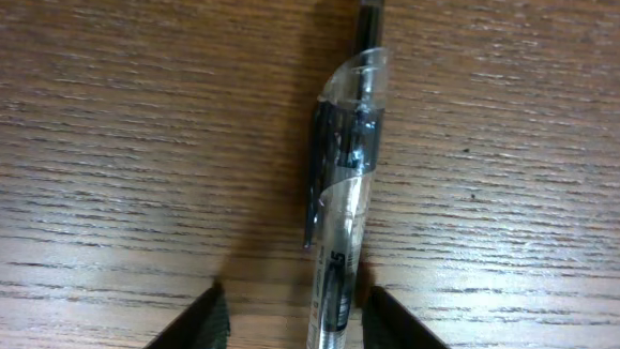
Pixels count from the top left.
1. How much distance separates the camera from pixel x=307, y=41?
7.2 cm
2. Out of pixel x=532, y=78 and pixel x=303, y=315, which is closer in?
pixel x=532, y=78
3. Tell me the distance from the viewpoint to pixel x=433, y=75.
7.5 cm
4. What's the camera's distance to pixel x=477, y=107?
7.8 cm
5. Estimate the distance between the camera and pixel x=288, y=180.
8.3 cm
6. Straight-line distance, pixel x=303, y=315 to pixel x=477, y=107?
7.0 cm
7. Find the distance between pixel x=618, y=9 and the camera.
7.2 cm
8. Distance, pixel x=307, y=41 to pixel x=618, y=9?
6.3 cm
